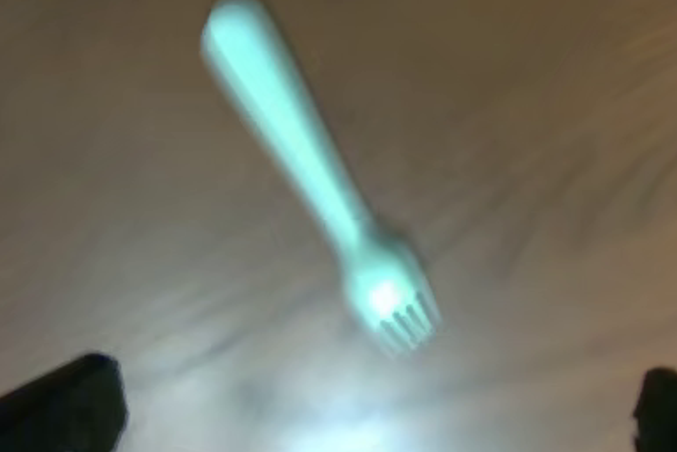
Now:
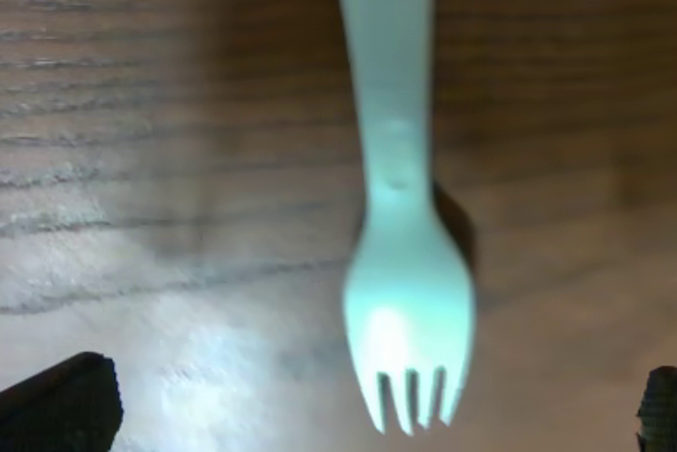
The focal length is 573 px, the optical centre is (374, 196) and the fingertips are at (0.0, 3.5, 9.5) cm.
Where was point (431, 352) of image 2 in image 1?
[406, 297]
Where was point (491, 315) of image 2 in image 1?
[433, 265]
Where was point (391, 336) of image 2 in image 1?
[382, 300]
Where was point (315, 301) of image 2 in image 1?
[328, 310]
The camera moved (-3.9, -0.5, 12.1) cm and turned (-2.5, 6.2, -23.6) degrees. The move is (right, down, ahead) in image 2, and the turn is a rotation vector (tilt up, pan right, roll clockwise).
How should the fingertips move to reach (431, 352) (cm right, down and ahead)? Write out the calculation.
In image 1: (406, 297)
Lens distortion: small
Corrected for the turn = (406, 297) rotated by (2.5, -6.2, 23.6) degrees = (308, 264)
Shift in x = 308 - 431 = -123 px
Pixels from centre = 308 - 374 = -66 px
Depth = (focal length · move right - pixels from centre · move ahead) / shift = (573 · (-3.9) - (-66) · 12.1) / (-123) = (-2234.7 - (-798.6)) / (-123) = -1436.1 / (-123) = 11.7 cm
Right of the camera = (x - centre x) · depth / focal length = (431 - 374) · 11.7 / 573 = 1.2 cm
Down from the camera = (y - centre y) · depth / focal length = (352 - 196) · 11.7 / 573 = 3.2 cm
From the fingertips = (right, down, depth) - fingertips = (1.2, 3.2, 11.7) - (0.0, 3.5, 9.5) = (1.2, -0.3, 2.2) cm
Is that point where the fingertips would close? no
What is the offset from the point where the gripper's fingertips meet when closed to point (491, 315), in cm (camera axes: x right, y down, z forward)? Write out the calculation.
In image 1: (433, 265)
Lens distortion: small
Corrected for the turn = (433, 265) rotated by (2.5, -6.2, 23.6) degrees = (345, 245)
Shift in x = 345 - 491 = -146 px
Pixels from centre = 345 - 374 = -29 px
Depth = (focal length · move right - pixels from centre · move ahead) / shift = (573 · (-3.9) - (-29) · 12.1) / (-146) = (-2234.7 - (-350.9)) / (-146) = -1883.8 / (-146) = 12.9 cm
Right of the camera = (x - centre x) · depth / focal length = (491 - 374) · 12.9 / 573 = 2.6 cm
Down from the camera = (y - centre y) · depth / focal length = (315 - 196) · 12.9 / 573 = 2.7 cm
From the fingertips = (right, down, depth) - fingertips = (2.6, 2.7, 12.9) - (0.0, 3.5, 9.5) = (2.6, -0.8, 3.4) cm
Is that point where the fingertips would close? no
